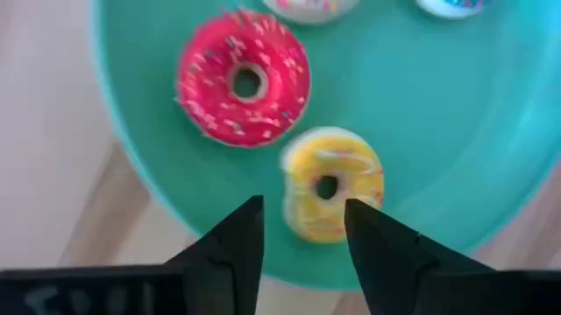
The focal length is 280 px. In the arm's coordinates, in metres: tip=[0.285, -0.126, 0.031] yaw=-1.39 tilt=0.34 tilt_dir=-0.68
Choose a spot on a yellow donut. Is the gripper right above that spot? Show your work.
Yellow donut: pixel (301, 175)
Where the gripper would land: (296, 198)
Error right in the image ~ 0.002 m
Error up in the image ~ 0.011 m
Image right, in the arm's axes = (cos(yaw), sin(yaw)) = (cos(-1.39), sin(-1.39)) = (0.180, -0.984)
Image up, in the arm's axes = (-sin(yaw), cos(yaw)) = (0.984, 0.180)
Move = error right * image right + error up * image up = 0.002 * (0.180, -0.984) + 0.011 * (0.984, 0.180) = (0.011, 0.000) m
New position = tip + move = (0.285, -0.126) + (0.011, 0.000) = (0.296, -0.126) m
Length of the move = sqrt(0.011**2 + 0.000**2) = 0.011 m
Lined up (within 0.02 m)? 0.011 < 0.02, so yes
